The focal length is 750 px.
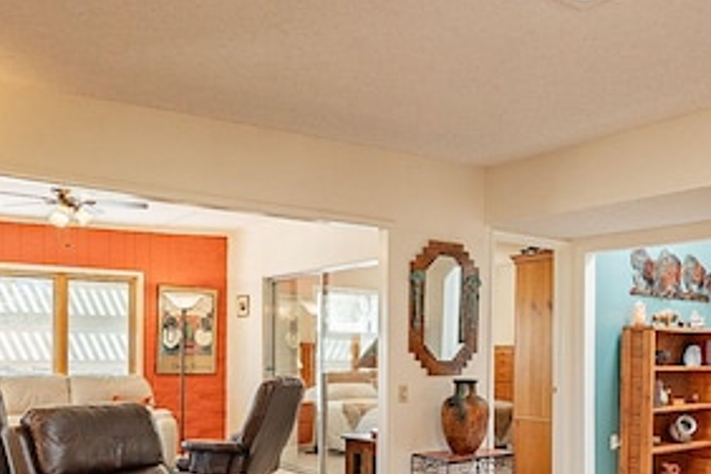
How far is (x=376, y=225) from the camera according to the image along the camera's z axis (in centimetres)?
496

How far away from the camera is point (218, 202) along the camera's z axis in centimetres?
444

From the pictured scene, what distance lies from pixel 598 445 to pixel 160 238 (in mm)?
5403

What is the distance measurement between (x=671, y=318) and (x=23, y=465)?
495cm

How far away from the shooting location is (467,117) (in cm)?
418

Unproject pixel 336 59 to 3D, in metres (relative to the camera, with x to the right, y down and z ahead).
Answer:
(-0.06, -0.75, 3.46)

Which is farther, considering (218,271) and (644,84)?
(218,271)

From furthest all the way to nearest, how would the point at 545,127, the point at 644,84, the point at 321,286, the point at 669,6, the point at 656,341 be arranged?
1. the point at 321,286
2. the point at 656,341
3. the point at 545,127
4. the point at 644,84
5. the point at 669,6

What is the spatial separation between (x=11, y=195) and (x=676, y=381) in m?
5.89

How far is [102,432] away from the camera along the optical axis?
12.3ft

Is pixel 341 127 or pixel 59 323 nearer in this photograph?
pixel 341 127

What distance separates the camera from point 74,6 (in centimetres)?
308

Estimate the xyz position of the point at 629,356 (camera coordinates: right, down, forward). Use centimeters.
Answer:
(224, 97, 578)

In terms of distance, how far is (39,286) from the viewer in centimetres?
837

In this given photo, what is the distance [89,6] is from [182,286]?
599 cm

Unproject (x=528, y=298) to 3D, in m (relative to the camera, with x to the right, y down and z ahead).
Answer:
(1.46, 0.52, 6.12)

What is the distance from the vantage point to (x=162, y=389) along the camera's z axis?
8.52 m

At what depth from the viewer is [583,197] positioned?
453 cm

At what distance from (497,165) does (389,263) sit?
43.0 inches

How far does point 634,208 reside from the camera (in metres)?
4.44

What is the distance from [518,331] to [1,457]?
389cm

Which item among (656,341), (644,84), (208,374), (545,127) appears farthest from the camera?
(208,374)

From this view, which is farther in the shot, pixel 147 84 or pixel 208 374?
pixel 208 374
